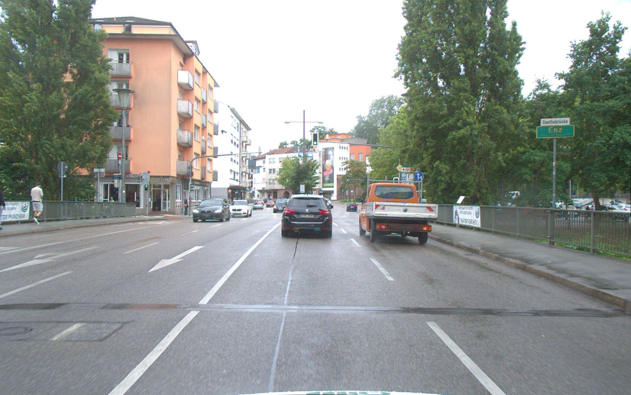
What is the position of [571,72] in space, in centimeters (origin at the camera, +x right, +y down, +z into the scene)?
(1962, -906, 4154)

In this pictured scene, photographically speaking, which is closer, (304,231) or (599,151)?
(304,231)

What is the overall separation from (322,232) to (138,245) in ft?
23.2

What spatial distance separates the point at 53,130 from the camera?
36292 mm

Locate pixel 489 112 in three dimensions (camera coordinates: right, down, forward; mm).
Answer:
(11848, -5487, 37346)

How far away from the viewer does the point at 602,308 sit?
743cm

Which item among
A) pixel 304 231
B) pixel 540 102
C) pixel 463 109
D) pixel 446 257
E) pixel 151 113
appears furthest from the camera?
pixel 151 113

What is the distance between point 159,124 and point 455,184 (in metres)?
28.5

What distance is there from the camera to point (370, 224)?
59.1 ft

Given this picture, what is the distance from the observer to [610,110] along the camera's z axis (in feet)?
125

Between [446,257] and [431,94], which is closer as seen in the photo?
[446,257]

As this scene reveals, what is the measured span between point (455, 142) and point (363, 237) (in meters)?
23.8

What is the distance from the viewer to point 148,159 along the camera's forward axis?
50527 millimetres

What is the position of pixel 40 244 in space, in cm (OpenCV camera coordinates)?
(-758, 129, 1435)

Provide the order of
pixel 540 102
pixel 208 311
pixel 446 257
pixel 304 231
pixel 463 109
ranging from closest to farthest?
pixel 208 311
pixel 446 257
pixel 304 231
pixel 463 109
pixel 540 102

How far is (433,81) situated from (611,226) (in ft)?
96.5

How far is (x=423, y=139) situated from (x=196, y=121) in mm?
28216

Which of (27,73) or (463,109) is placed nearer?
(463,109)

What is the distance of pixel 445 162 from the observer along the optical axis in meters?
36.6

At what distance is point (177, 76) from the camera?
173 ft

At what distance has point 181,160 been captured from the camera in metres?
53.0

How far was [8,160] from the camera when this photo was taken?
1504 inches

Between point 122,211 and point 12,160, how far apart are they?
972cm
